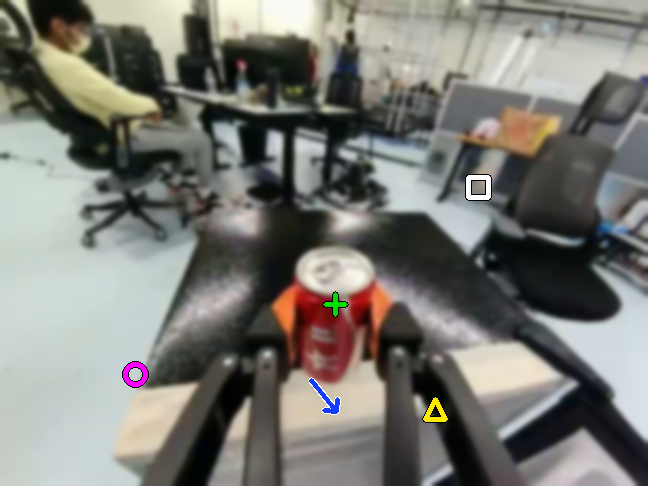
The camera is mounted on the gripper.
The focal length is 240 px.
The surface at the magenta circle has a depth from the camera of 925 mm.
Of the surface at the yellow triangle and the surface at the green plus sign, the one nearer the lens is the surface at the yellow triangle.
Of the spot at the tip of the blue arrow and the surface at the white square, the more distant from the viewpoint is the surface at the white square.
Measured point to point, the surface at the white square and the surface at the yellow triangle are 3597 mm apart.
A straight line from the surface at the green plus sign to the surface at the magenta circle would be 1179 mm long.
